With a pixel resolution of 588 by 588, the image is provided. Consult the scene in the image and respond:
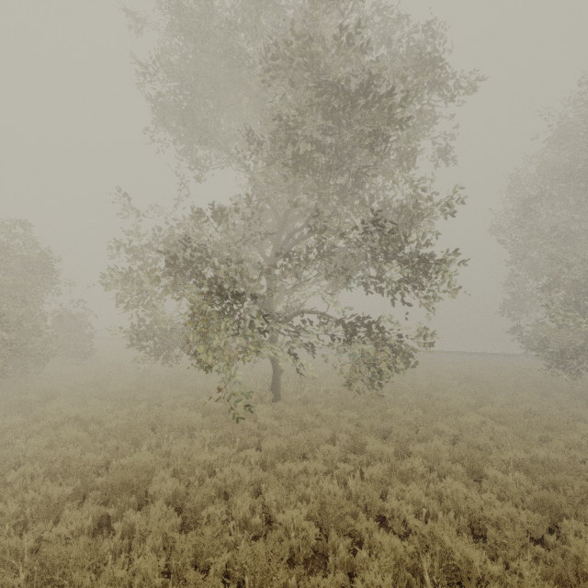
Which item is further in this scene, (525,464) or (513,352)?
(513,352)

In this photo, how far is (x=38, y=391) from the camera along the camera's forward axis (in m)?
11.7

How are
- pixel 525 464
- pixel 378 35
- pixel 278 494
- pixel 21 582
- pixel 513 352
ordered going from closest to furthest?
pixel 21 582, pixel 278 494, pixel 525 464, pixel 378 35, pixel 513 352

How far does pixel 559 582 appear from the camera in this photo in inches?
152

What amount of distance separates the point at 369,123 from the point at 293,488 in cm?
956

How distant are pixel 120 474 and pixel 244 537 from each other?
8.33 feet

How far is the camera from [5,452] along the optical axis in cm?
715

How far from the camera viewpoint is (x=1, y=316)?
1014cm

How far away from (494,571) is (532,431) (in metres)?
8.27

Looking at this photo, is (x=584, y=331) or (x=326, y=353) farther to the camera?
(x=326, y=353)

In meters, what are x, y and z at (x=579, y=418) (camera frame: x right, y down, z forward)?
(11.03, 4.81, 11.37)

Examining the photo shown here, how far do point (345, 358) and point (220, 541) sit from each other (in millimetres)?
22396

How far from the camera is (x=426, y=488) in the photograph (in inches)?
253

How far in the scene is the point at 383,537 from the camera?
14.5 ft

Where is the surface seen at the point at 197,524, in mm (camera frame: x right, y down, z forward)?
(-1708, 4055, 5180)

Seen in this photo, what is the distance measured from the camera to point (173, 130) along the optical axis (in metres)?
12.2

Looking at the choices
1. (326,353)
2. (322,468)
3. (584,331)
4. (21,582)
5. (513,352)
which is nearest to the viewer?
(21,582)

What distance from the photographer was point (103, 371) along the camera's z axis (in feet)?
52.6

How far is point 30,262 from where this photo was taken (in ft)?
44.2

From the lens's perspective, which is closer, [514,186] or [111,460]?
[111,460]

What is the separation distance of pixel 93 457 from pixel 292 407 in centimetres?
645

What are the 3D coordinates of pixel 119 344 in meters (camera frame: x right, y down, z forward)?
(-16.89, 4.86, 28.52)

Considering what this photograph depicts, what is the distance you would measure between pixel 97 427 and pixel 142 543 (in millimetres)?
4860
